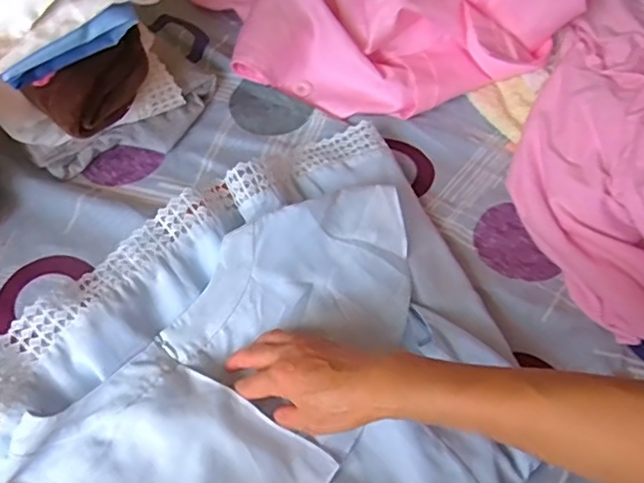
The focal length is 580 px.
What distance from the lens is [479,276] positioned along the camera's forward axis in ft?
1.874

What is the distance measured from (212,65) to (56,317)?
34.4cm

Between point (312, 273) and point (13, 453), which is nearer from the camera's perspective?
point (13, 453)

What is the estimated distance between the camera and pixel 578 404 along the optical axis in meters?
0.345

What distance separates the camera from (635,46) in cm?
60.0

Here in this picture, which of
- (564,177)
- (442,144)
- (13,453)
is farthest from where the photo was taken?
(442,144)

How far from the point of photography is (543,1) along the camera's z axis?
59.9 cm

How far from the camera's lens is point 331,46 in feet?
2.121

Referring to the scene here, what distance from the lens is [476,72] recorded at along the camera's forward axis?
0.679 m

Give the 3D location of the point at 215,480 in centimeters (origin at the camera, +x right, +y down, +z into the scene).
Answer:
(-7.9, 17.5, 43.2)

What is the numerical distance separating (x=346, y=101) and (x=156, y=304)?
320mm

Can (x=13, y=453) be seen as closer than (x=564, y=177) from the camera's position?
Yes

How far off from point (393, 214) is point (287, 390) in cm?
20.5

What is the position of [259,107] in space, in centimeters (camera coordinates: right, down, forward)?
(-7.1, -15.2, 64.2)

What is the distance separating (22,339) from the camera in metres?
0.458

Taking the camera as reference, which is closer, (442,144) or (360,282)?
(360,282)

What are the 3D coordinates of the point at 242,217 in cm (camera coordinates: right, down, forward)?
(-7.7, -2.3, 55.0)

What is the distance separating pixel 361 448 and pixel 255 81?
39.3cm

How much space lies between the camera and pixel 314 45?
653 millimetres

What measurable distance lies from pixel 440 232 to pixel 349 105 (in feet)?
0.602

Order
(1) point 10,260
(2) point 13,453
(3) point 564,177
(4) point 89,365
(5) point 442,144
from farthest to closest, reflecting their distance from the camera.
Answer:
1. (5) point 442,144
2. (3) point 564,177
3. (1) point 10,260
4. (4) point 89,365
5. (2) point 13,453

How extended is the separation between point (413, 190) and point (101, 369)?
0.345 metres

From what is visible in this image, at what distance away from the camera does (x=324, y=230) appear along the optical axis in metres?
0.537
